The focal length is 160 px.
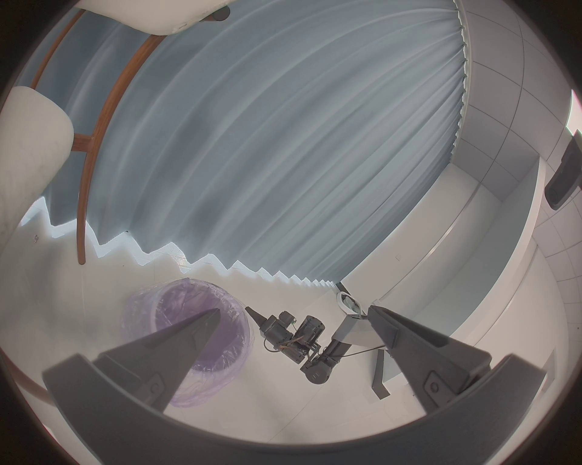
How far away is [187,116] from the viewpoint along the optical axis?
1.094ft

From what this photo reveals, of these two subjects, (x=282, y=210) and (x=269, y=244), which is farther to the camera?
(x=269, y=244)

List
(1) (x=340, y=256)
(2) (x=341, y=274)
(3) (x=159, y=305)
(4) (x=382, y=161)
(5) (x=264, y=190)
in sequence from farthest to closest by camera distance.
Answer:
(2) (x=341, y=274) → (1) (x=340, y=256) → (4) (x=382, y=161) → (5) (x=264, y=190) → (3) (x=159, y=305)

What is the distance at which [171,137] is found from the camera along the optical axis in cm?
34.3

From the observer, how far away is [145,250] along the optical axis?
1.490ft

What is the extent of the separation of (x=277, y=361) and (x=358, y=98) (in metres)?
1.23

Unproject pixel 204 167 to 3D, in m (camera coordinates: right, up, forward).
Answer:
(-0.273, 0.207, 0.442)

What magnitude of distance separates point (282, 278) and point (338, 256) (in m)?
0.61

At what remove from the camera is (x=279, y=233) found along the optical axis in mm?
860

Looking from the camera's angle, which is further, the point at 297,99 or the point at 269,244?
the point at 269,244

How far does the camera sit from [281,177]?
667mm

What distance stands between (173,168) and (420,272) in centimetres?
256.3

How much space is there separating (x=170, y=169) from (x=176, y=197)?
8.9 cm

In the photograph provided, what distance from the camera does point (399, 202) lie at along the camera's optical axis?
1.42 m

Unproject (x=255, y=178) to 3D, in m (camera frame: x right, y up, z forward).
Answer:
(-0.120, 0.189, 0.525)

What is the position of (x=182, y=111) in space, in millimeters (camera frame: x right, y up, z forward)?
(-293, 330, 307)

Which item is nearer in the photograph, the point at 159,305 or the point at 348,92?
the point at 159,305

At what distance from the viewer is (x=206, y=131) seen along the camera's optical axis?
35.5 centimetres

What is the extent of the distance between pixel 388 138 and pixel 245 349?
3.669 feet

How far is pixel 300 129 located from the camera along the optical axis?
48.4 centimetres

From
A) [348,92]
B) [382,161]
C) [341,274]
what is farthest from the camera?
[341,274]

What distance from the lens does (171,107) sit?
10.51 inches

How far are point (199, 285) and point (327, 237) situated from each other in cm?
92.4
